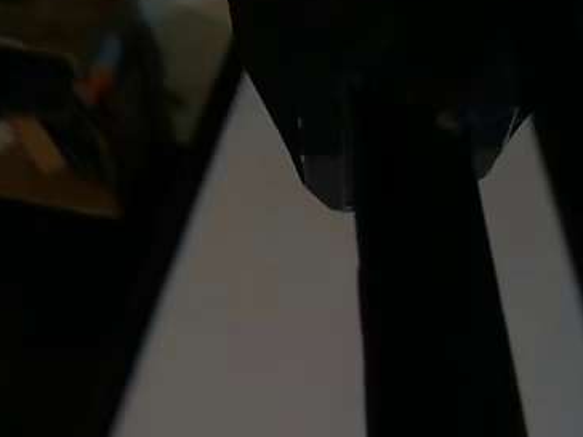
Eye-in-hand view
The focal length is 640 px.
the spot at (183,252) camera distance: 52.2 cm
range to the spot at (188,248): 52.4 cm
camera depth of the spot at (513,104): 7.3 cm
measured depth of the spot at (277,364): 43.8 cm
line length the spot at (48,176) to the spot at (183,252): 44.4 cm
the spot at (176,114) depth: 93.2 cm
